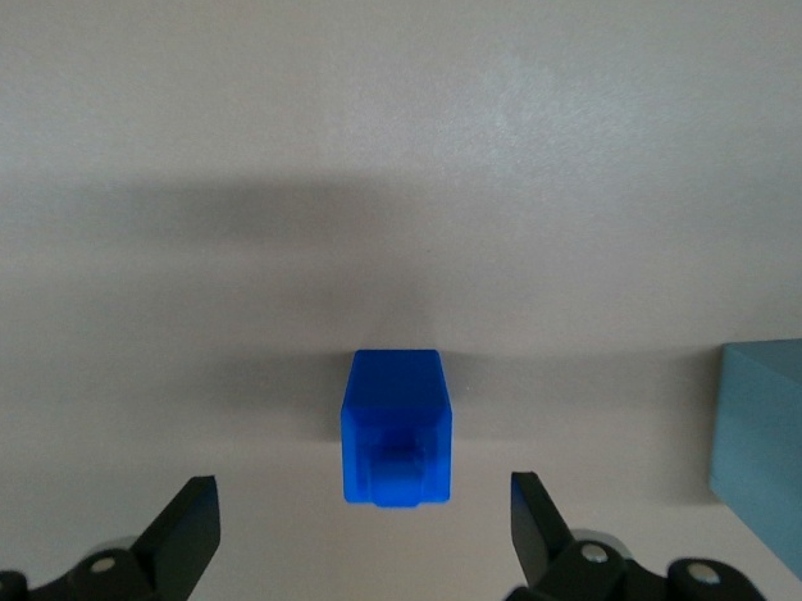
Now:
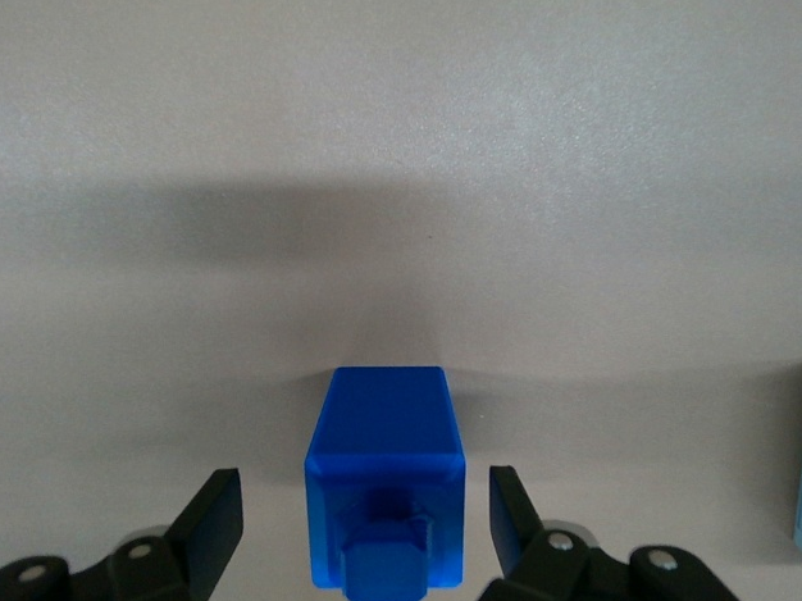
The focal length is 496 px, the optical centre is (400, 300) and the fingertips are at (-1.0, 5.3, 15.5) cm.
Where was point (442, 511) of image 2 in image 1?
[435, 447]
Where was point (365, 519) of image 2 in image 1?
[383, 450]
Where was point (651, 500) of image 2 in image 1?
[596, 455]
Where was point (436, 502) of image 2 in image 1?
[431, 439]
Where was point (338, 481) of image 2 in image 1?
[365, 423]
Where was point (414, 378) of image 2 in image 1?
[416, 357]
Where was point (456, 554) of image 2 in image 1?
[444, 477]
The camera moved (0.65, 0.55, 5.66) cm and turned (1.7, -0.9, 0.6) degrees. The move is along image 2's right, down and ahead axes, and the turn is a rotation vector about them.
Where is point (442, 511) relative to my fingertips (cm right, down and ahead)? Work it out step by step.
In image 1: (435, 447)
Lens distortion: small
With the camera's turn undone = (435, 447) rotated by (-1.7, 0.9, -0.6) degrees = (445, 463)
Parallax in y = 463 − 511 = -48 px
Pixels from centre = 463 − 300 = 163 px
Depth = (focal length × move down − pixels from centre × move ahead) / parallax = (496 × 0.55 − 163 × 5.66) / (-48) = (272.8 − 922.58) / (-48) = -649.78 / (-48) = 13.5 cm
Right of the camera = (x − centre x) × depth / focal length = (442 − 400) × 13.5 / 496 = 1.1 cm
Down from the camera = (y − centre y) × depth / focal length = (511 − 300) × 13.5 / 496 = 5.7 cm
From the fingertips = (right, down, depth) − fingertips = (1.1, 5.7, 13.5) − (-1.0, 5.3, 15.5) = (2.1, 0.4, -2.0) cm
Between the fingers? maybe
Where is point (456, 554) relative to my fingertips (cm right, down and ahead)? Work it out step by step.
In image 1: (444, 477)
Lens distortion: small
With the camera's turn undone = (444, 477) rotated by (-1.7, 0.9, -0.6) degrees = (454, 494)
Parallax in y = 494 − 554 = -60 px
Pixels from centre = 494 − 300 = 194 px
Depth = (focal length × move down − pixels from centre × move ahead) / parallax = (496 × 0.55 − 194 × 5.66) / (-60) = (272.8 − 1098.04) / (-60) = -825.24 / (-60) = 13.8 cm
Right of the camera = (x − centre x) × depth / focal length = (456 − 400) × 13.8 / 496 = 1.6 cm
Down from the camera = (y − centre y) × depth / focal length = (554 − 300) × 13.8 / 496 = 7.1 cm
From the fingertips = (right, down, depth) − fingertips = (1.6, 7.1, 13.8) − (-1.0, 5.3, 15.5) = (2.6, 1.8, -1.7) cm
Between the fingers? maybe
